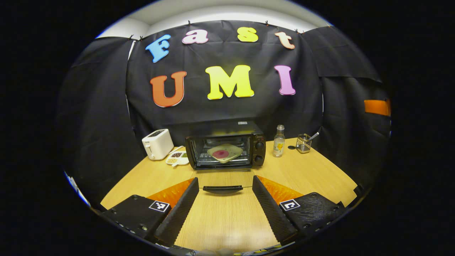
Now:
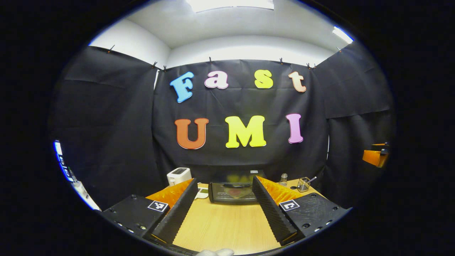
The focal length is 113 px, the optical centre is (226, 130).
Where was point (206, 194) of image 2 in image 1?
[187, 158]
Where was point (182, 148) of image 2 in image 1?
[159, 107]
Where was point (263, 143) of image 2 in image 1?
[251, 93]
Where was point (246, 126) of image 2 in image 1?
[229, 75]
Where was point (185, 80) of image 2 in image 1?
[162, 41]
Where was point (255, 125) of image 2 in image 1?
[239, 74]
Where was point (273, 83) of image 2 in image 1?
[259, 38]
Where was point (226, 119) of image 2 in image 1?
[207, 70]
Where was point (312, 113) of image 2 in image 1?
[303, 70]
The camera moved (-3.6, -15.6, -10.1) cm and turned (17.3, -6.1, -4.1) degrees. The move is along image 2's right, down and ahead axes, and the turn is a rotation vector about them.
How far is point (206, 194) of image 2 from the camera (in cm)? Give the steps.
Same point in image 1: (187, 158)
Lens distortion: too large to triangulate
Depth by eye ≈ 62.8 cm
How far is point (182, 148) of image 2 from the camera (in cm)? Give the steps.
Same point in image 1: (159, 107)
Lens distortion: too large to triangulate
Depth by eye ≈ 90.5 cm
